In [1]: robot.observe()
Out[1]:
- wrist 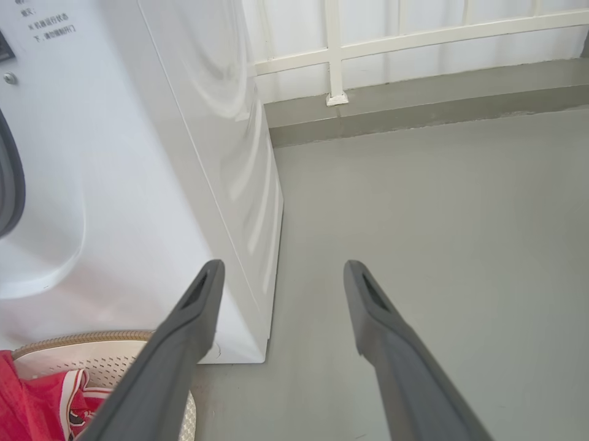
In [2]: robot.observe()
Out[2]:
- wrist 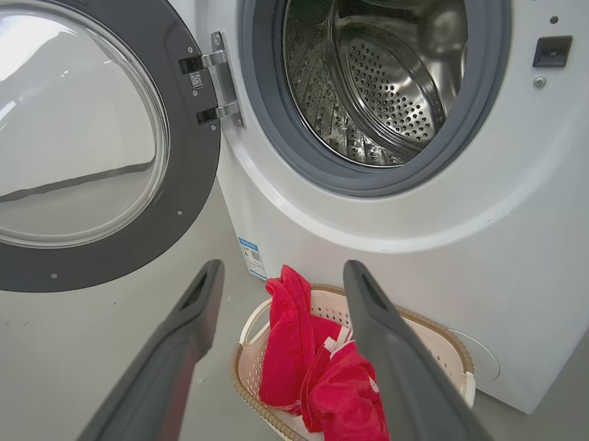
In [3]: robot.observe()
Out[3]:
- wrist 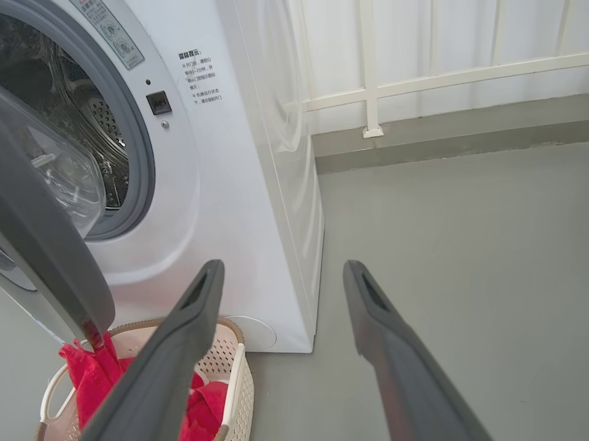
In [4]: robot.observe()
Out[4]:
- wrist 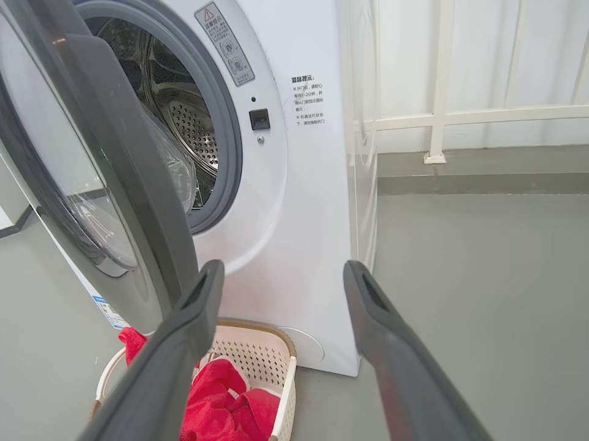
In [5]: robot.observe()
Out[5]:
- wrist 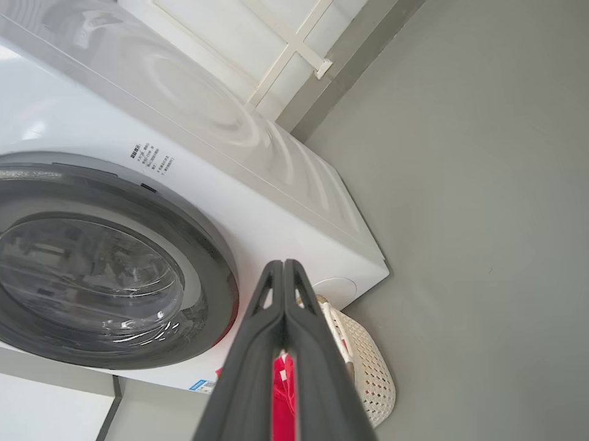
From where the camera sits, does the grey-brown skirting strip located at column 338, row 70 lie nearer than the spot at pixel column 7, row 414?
Yes

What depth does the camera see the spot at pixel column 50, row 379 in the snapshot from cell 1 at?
0.397 meters

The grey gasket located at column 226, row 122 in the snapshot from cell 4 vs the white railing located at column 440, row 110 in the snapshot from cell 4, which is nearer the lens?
The grey gasket

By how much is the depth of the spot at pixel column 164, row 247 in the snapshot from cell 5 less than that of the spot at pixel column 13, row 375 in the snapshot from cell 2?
0.187 meters

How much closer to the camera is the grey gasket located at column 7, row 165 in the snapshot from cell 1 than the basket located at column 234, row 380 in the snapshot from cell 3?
0.112 meters

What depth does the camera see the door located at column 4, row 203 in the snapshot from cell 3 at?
0.159 meters

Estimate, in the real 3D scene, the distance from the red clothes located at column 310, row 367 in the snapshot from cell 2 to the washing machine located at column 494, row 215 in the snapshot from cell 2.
0.336 meters

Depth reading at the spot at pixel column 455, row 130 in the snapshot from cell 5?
0.673 meters

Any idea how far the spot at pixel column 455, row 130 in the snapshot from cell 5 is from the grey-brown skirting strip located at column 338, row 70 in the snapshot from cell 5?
0.615 meters

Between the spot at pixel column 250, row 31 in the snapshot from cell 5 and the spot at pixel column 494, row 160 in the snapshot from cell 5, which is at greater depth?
The spot at pixel column 250, row 31 in the snapshot from cell 5

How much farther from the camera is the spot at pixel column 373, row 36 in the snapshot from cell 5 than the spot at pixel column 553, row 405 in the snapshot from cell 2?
0.636 meters

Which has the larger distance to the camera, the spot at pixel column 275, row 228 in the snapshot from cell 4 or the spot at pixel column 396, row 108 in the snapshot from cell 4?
The spot at pixel column 396, row 108 in the snapshot from cell 4

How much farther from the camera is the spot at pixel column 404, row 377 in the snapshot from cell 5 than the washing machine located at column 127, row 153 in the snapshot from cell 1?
0.270 meters

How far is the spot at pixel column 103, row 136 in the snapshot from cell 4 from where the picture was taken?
0.170 meters

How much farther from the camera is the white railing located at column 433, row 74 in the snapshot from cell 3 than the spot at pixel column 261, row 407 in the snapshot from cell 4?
0.697 meters

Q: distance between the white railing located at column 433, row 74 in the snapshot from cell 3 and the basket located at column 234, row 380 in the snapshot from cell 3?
1.205 meters

